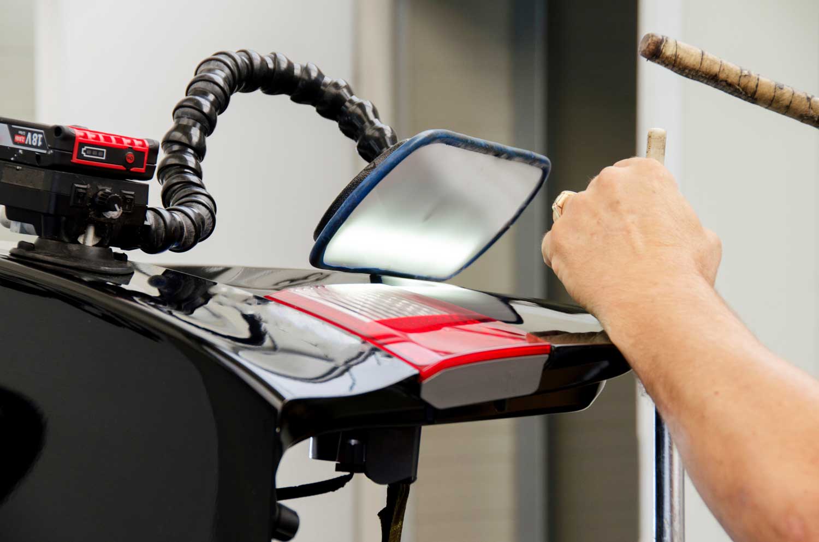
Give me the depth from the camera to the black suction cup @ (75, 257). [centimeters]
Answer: 106.7
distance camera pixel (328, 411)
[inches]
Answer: 34.6
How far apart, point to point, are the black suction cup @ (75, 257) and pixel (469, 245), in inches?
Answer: 18.3
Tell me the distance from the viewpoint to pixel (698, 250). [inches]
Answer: 44.3
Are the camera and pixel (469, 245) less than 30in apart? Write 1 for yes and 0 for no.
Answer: 0
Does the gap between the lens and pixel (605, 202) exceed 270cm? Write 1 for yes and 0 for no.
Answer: 0
